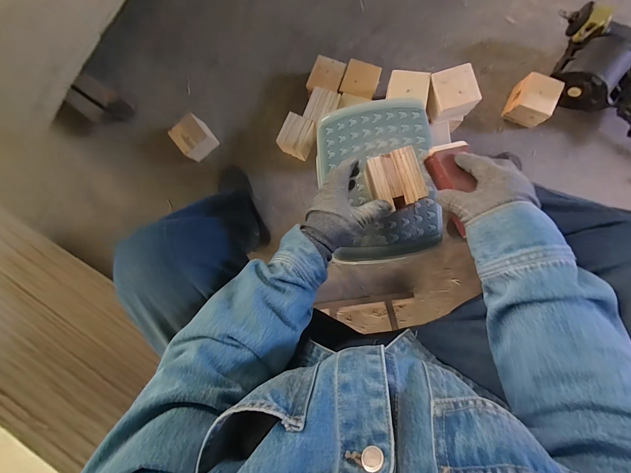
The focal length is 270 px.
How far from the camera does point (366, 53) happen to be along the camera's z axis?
855 mm

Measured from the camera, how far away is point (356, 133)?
53.0cm

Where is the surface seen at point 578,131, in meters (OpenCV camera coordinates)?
(0.727, -0.291, 0.743)

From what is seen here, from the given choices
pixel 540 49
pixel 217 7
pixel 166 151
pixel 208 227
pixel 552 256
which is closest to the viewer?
pixel 552 256

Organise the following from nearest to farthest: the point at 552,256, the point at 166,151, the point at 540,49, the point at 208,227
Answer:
the point at 552,256 < the point at 208,227 < the point at 540,49 < the point at 166,151

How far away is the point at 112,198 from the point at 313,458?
1.242 metres

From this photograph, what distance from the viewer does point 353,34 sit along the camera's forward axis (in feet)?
2.810

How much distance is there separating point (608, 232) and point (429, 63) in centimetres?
71.6

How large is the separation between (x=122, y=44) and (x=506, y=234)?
4.176 feet

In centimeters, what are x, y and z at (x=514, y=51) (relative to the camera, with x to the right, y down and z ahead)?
(57.8, -53.7, 78.2)

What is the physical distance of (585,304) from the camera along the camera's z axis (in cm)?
28.2

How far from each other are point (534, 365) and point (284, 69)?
3.189 ft

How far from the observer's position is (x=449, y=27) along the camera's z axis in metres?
0.814

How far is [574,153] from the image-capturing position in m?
0.757

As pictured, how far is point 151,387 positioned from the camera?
11.06 inches

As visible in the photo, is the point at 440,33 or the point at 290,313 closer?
the point at 290,313

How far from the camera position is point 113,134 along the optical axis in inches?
39.50

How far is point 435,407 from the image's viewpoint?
0.712 ft

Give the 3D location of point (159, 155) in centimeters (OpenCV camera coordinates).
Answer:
(-60.3, -31.6, 104.2)

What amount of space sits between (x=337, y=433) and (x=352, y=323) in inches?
25.10

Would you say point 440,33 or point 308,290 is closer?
point 308,290

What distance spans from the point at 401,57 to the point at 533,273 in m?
0.815

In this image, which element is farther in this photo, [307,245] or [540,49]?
[540,49]
